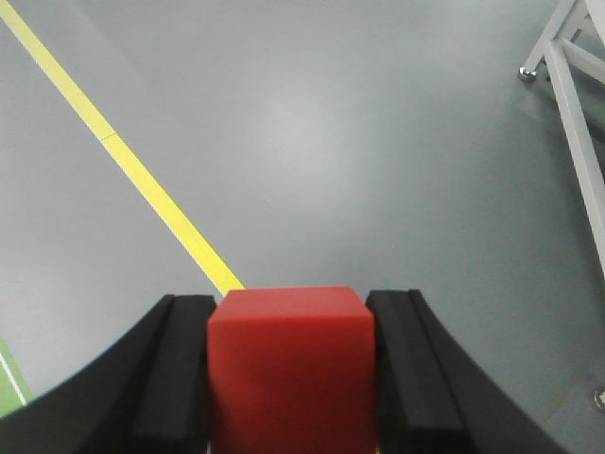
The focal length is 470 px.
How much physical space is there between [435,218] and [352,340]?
1278 millimetres

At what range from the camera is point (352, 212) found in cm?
131.3

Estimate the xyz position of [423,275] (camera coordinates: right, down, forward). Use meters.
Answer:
(0.345, 0.180, 1.228)

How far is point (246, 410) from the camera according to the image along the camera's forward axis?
105mm

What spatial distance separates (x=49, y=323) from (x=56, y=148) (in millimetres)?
525

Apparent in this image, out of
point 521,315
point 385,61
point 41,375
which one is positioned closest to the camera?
point 41,375

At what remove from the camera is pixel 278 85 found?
1.557 metres

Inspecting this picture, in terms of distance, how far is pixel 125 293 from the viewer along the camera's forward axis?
1138 mm

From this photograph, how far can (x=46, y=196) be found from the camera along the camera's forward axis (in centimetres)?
126.8

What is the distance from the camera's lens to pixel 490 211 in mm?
1344

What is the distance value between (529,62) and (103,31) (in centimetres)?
149.0

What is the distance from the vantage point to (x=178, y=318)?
0.110 metres

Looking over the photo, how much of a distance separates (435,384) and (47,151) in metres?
1.467

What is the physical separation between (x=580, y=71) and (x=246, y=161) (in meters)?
1.252

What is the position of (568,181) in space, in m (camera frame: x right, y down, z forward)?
(0.831, -0.078, 1.416)

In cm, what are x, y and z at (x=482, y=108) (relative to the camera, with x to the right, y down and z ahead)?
(63.3, -32.9, 156.2)

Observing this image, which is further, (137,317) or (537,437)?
(137,317)

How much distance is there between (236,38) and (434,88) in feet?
2.341

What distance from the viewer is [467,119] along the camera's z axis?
1.531 metres

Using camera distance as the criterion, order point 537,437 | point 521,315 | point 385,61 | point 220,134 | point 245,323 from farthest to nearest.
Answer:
1. point 385,61
2. point 220,134
3. point 521,315
4. point 245,323
5. point 537,437

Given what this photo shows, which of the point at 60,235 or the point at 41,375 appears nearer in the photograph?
the point at 41,375

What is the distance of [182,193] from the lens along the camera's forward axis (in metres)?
1.302
